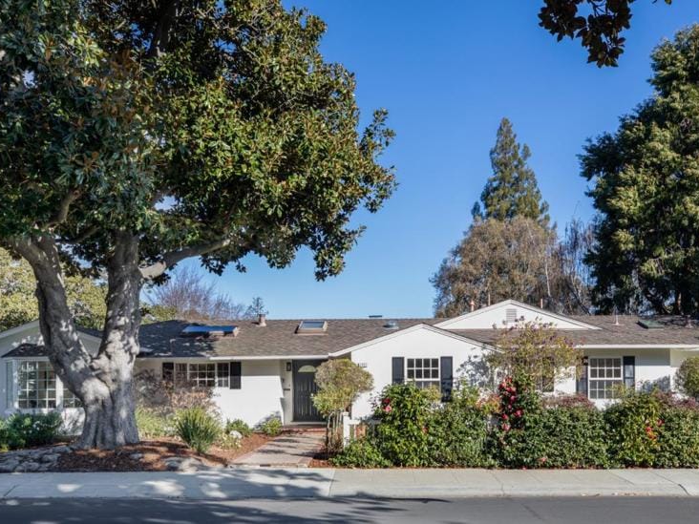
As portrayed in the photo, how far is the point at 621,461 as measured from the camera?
550 inches

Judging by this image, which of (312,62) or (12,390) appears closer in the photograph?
(312,62)

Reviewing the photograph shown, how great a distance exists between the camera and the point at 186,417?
16.4 meters

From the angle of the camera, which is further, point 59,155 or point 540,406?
point 540,406

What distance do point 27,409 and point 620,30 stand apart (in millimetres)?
22103

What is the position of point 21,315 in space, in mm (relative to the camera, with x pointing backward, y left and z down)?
(-30568, 14114, 2307)

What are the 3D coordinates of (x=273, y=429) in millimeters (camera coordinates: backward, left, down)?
(-21345, 2322, 5171)

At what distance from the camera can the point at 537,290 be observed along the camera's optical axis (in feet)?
131

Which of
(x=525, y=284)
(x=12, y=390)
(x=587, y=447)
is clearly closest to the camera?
(x=587, y=447)

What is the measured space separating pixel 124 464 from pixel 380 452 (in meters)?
5.27

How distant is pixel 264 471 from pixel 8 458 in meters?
5.56

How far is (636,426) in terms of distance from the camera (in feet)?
45.8

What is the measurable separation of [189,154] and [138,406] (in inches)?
457

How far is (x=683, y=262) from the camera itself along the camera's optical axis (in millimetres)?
28605

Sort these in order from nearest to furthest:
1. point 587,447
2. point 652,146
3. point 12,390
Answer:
point 587,447
point 12,390
point 652,146

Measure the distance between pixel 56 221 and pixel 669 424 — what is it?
12805mm

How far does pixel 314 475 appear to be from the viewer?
43.6 feet

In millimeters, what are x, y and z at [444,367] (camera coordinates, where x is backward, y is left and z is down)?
(-21098, -2937, 3271)

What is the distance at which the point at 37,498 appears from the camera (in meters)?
11.8

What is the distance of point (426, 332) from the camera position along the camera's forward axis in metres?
21.3

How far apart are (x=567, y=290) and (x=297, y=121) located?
28677mm

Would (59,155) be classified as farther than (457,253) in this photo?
No

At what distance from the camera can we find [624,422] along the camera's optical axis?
46.0ft
